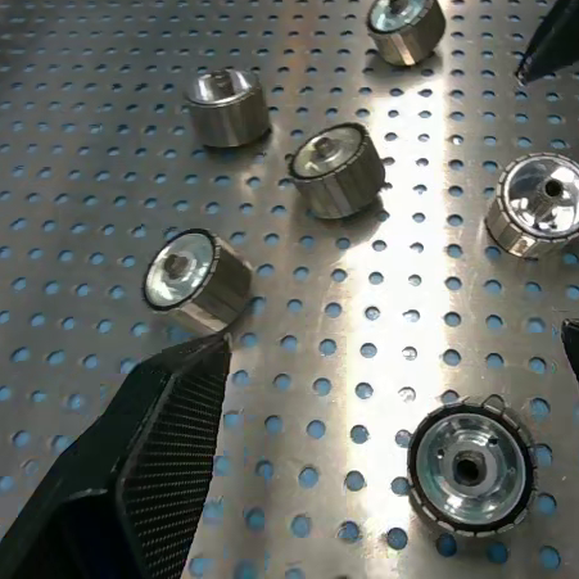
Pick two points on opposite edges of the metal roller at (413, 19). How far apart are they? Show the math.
Real size ~ 3.5 cm
Opposite edges: (374, 39), (439, 7)
Size in pixels = sqrt((439 - 374)**2 + (39 - 7)**2) = 72 px
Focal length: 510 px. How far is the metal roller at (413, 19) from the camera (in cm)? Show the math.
Depth = focal length * real size / size in pixels = 510 * 3.5 / 72 = 24.8 cm
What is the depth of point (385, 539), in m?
0.163
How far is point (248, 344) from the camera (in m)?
0.199
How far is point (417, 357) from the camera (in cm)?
19.1
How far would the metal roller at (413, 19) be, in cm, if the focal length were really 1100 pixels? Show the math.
Depth = focal length * real size / size in pixels = 1100 * 3.5 / 72 = 53.5 cm
